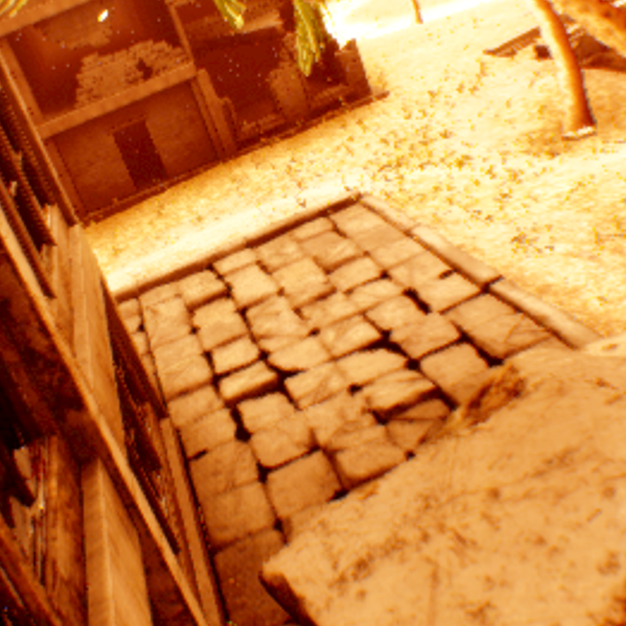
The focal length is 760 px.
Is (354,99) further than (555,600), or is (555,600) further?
(354,99)

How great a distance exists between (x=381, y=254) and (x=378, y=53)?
1822 cm

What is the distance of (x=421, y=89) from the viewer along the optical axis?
23.4 m

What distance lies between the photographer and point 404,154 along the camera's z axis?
1882 centimetres

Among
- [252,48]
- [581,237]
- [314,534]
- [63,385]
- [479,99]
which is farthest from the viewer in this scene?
[252,48]

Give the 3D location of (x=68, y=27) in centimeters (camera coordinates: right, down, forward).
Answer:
(-699, -817, 2018)

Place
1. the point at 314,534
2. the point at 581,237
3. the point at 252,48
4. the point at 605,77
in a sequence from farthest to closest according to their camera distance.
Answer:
the point at 252,48
the point at 605,77
the point at 581,237
the point at 314,534

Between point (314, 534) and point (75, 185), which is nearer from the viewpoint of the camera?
point (314, 534)

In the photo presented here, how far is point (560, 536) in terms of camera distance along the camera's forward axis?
5.14 m

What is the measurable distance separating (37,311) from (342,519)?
3.02 meters

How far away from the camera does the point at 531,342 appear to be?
10416mm

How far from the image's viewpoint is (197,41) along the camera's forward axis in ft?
81.4

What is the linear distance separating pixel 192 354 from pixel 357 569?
7349mm

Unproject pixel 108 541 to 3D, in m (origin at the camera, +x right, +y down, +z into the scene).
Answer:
(-1.15, 1.23, 4.32)

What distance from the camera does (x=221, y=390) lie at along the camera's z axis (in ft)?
38.1

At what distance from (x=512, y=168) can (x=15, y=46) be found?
17.0 metres

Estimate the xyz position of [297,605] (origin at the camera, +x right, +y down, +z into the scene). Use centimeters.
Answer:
(-17, 209, 602)

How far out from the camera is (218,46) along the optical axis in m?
24.1

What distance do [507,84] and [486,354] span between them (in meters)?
13.3

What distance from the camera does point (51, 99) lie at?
2472 centimetres

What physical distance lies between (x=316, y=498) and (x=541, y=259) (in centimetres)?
561

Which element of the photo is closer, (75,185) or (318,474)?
(318,474)

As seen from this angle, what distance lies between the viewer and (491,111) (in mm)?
19686
